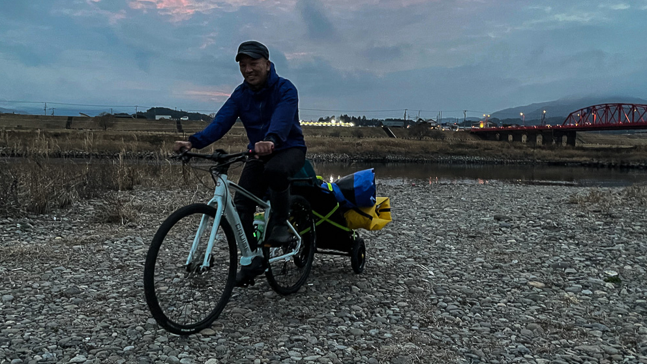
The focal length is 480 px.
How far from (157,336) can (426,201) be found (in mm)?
12763

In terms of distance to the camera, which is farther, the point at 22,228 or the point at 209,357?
the point at 22,228

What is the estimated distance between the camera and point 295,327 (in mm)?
4425

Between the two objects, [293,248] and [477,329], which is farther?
[293,248]

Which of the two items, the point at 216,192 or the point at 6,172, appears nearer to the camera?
the point at 216,192

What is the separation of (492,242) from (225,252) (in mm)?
5975

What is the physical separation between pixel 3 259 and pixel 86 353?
3.56m

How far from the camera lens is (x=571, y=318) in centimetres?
486

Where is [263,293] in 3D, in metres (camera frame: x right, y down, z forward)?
(-0.67, 1.25, 5.33)

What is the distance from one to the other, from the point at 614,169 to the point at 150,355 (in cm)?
6533

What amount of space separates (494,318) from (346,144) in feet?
219

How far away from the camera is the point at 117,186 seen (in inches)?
548

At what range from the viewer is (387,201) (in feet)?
20.7

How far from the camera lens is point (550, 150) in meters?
78.1

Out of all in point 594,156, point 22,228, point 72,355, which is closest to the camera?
point 72,355

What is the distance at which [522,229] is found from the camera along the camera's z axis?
10.2 metres

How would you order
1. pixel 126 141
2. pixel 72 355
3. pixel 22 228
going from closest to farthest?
pixel 72 355
pixel 22 228
pixel 126 141

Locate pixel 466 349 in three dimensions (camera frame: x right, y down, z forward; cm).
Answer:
(121, 142, 404)

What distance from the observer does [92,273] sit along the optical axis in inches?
233

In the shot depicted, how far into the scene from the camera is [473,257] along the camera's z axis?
754 centimetres

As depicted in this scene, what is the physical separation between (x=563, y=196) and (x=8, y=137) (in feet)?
61.5

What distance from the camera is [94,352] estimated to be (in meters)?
3.66

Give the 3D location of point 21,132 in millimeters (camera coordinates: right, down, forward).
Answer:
(-17941, -2961, 27934)
